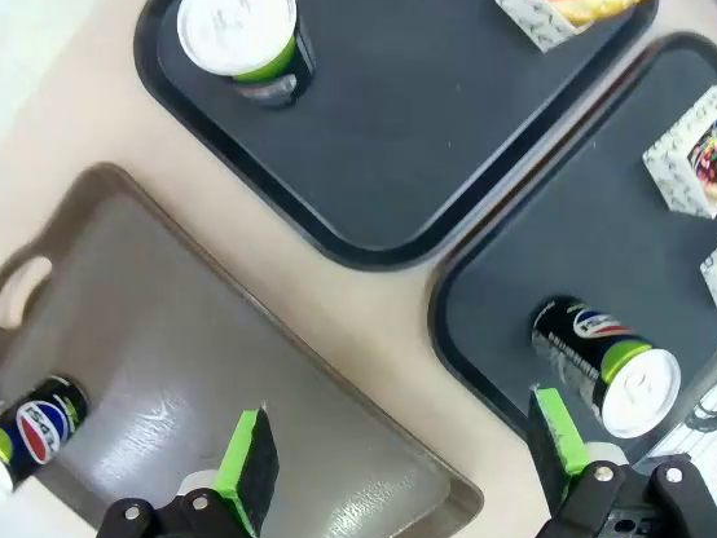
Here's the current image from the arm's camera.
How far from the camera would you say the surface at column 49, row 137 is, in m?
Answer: 0.289
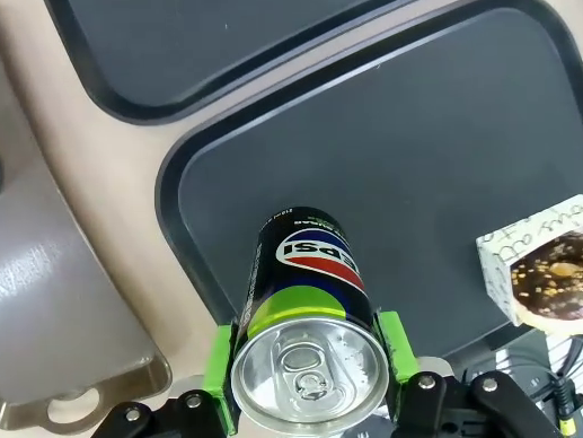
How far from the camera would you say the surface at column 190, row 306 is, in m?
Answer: 0.310
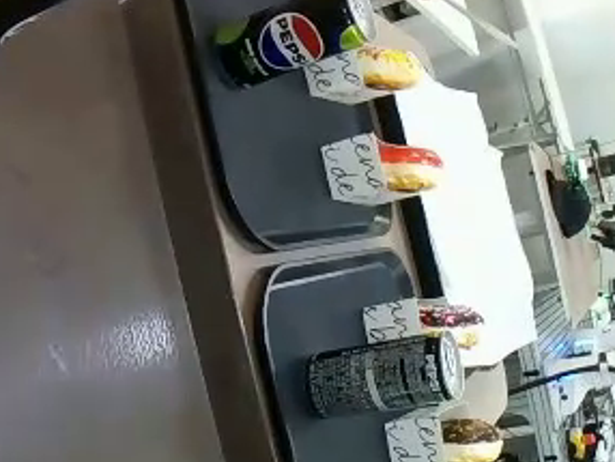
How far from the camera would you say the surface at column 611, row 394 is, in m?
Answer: 3.017
